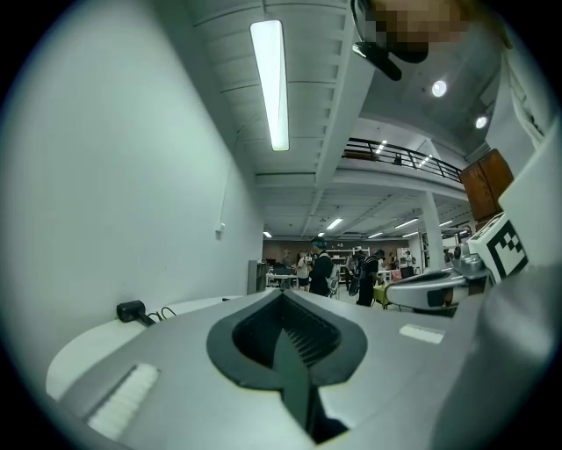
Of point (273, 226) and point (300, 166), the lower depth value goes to point (300, 166).
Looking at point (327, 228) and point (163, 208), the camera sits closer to point (163, 208).
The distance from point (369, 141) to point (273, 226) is 3.60m.
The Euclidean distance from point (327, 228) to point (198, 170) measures 4.02m.
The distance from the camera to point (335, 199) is 3.16m.
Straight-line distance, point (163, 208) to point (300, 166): 2.00m.
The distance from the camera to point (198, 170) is 0.84m.
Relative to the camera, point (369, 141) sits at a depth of 2.43m.
